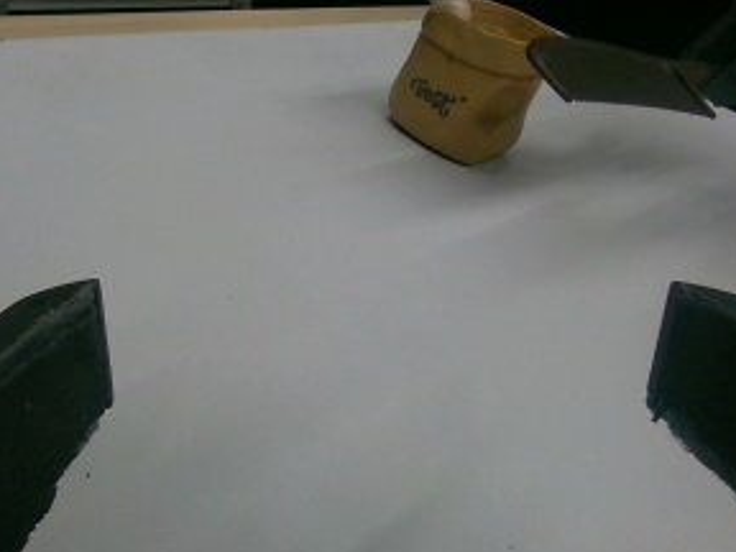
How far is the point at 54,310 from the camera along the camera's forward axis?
0.07 meters

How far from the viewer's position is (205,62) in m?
0.36

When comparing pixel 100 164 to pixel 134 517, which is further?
pixel 100 164

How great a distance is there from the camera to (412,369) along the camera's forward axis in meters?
0.21

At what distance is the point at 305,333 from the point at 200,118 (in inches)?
6.40

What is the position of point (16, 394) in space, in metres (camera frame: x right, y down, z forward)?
(-0.041, 0.014, 0.062)

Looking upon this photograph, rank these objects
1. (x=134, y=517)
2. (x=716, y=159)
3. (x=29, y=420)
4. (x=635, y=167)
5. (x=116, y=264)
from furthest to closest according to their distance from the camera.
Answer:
(x=716, y=159)
(x=635, y=167)
(x=116, y=264)
(x=134, y=517)
(x=29, y=420)

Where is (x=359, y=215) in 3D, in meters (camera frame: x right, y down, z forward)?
(-0.005, -0.030, 0.273)

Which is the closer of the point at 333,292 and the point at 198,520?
the point at 198,520

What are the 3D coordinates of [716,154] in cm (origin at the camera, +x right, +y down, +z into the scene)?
(28.3, -9.9, 46.7)

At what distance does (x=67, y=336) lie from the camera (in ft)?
0.24

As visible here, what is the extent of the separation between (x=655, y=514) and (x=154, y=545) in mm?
157

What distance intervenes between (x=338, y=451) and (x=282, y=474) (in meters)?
0.02

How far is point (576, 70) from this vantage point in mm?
265

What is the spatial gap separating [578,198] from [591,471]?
19.7 cm

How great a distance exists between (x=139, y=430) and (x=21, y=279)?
0.08 metres

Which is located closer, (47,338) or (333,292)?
(47,338)

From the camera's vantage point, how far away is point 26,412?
0.06 metres

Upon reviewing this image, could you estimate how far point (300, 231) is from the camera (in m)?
0.25

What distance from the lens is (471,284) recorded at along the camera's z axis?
0.26 meters

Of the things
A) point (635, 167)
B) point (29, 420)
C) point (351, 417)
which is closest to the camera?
point (29, 420)

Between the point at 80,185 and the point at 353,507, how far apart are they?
0.18 metres

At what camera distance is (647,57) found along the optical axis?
0.996ft
